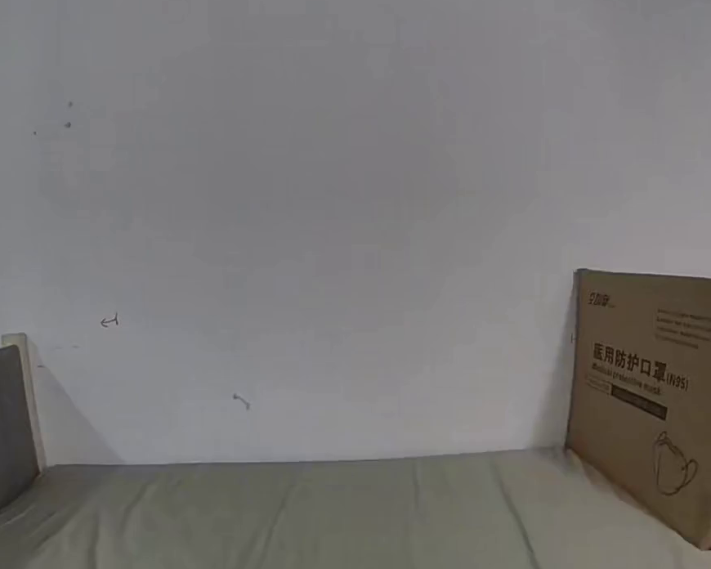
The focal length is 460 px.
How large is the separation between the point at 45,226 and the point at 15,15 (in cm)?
68.0

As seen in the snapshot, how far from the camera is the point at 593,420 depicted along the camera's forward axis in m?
1.130

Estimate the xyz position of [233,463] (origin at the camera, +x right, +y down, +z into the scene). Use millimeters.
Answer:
(-304, 453, 1092)

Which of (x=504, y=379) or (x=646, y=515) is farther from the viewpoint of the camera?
(x=504, y=379)

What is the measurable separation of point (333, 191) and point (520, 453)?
84.1 centimetres

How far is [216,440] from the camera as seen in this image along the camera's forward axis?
1.100 m

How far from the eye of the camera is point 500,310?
1.214 m

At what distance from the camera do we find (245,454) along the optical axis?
111.1 centimetres

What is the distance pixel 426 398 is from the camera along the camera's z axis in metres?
1.185

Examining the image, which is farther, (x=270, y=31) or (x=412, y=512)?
(x=270, y=31)

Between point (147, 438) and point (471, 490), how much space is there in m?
0.819

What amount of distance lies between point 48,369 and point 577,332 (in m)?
1.456

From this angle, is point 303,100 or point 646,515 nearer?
point 646,515

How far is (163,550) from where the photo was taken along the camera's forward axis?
26.16 inches

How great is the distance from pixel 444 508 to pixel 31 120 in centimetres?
138.9

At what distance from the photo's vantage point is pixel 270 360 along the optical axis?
1.120 metres

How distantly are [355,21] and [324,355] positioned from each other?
2.879 feet

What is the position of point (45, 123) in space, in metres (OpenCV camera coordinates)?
(-0.778, -0.474, 1.013)

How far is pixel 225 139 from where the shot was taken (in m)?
1.094

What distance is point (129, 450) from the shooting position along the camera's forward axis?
1.061 meters

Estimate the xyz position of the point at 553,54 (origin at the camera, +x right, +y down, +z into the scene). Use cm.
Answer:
(59.6, -68.0, 121.9)
